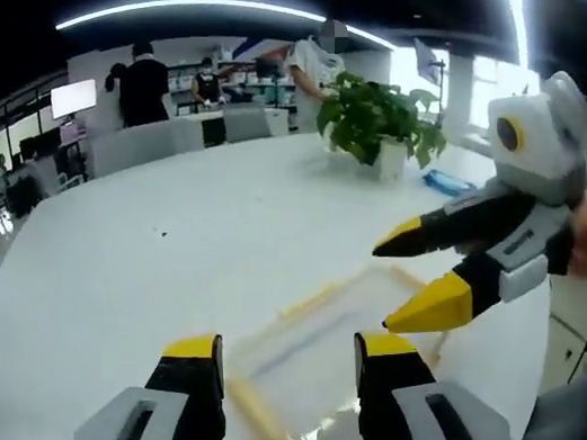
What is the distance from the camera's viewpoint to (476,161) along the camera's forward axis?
1080mm

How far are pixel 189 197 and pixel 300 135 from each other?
0.849 meters

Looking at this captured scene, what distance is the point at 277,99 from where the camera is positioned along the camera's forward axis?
12.740 ft

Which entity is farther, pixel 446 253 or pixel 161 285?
pixel 446 253

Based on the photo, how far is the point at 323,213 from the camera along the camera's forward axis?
0.462 m

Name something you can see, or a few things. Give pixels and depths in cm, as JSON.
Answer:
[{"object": "green potted plant", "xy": [382, 123], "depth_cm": 52.3}, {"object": "white round table", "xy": [147, 247], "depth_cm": 34.8}, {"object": "yellow latch strip", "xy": [258, 415], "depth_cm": 15.1}]

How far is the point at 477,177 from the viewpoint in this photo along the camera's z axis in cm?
78.9

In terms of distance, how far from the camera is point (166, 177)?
2.136 ft

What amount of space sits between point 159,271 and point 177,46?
5.289 metres

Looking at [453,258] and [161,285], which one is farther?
[453,258]

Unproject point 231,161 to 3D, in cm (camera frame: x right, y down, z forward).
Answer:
(-20.9, -19.9, 77.3)

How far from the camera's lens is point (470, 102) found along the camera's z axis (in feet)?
10.561

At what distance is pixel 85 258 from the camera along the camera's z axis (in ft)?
1.001

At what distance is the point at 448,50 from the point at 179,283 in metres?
5.618

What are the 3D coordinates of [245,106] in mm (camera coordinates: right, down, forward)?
(-448, -1067, 2026)

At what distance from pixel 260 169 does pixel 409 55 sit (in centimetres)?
543.2

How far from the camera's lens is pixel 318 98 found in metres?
1.308

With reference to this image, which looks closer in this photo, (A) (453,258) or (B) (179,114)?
(A) (453,258)
